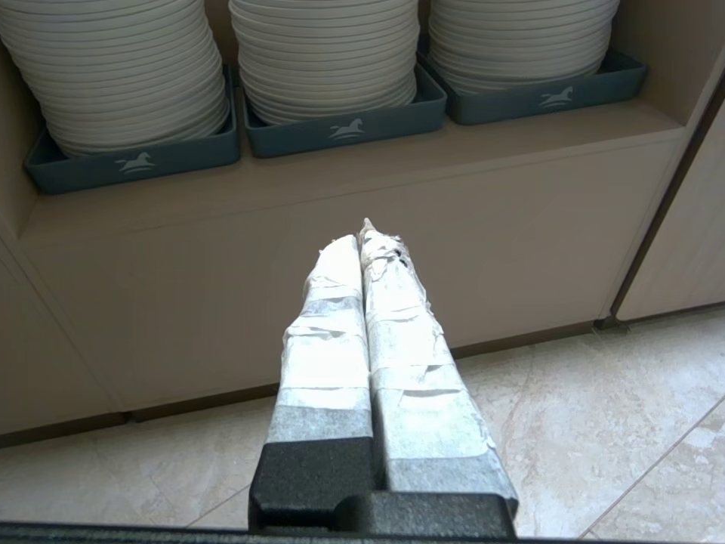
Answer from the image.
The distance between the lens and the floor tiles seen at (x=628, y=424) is 78.1 cm.
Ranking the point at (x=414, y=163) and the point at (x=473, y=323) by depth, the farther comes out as the point at (x=473, y=323).
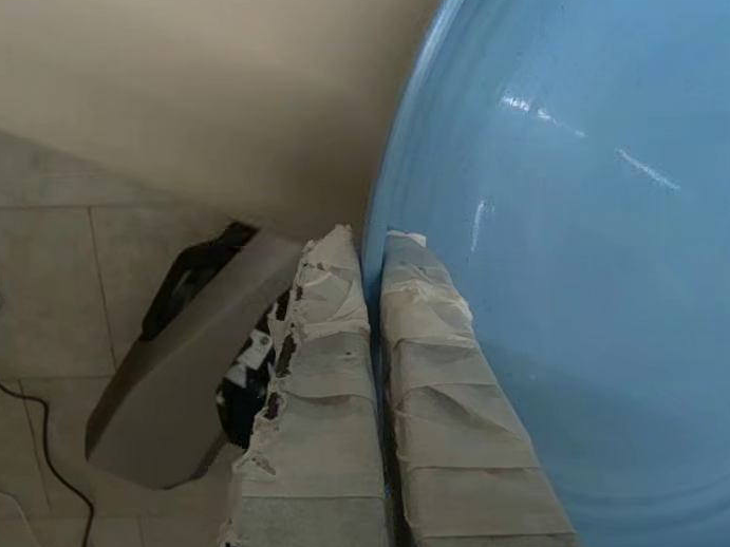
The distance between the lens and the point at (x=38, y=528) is 135.1 cm.
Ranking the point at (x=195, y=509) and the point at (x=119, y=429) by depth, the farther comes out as the point at (x=195, y=509).
